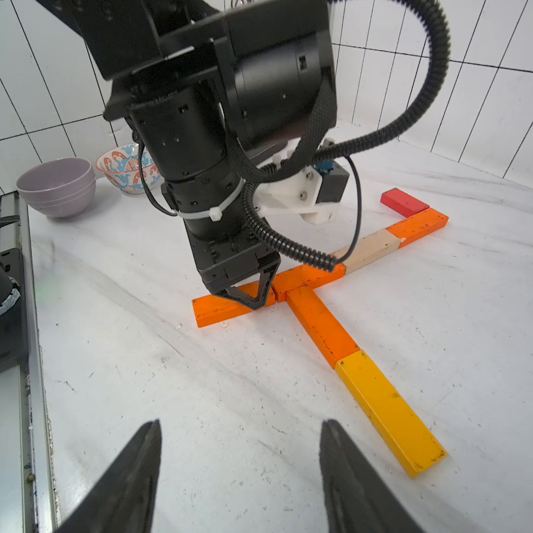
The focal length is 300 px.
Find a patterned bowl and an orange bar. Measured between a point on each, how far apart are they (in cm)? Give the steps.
Patterned bowl: at (120, 156), depth ~ 55.2 cm
Orange bar: at (336, 345), depth ~ 28.0 cm
Difference in the image plane ~ 40.5 cm
Depth difference = 55.2 - 28.0 = 27.2 cm
Total distance = sqrt(difference in the image plane**2 + depth difference**2) = sqrt(40.5**2 + 27.2**2) = 48.8 cm
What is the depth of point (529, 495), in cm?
20.4
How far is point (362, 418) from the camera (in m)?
0.246
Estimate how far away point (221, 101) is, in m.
0.175
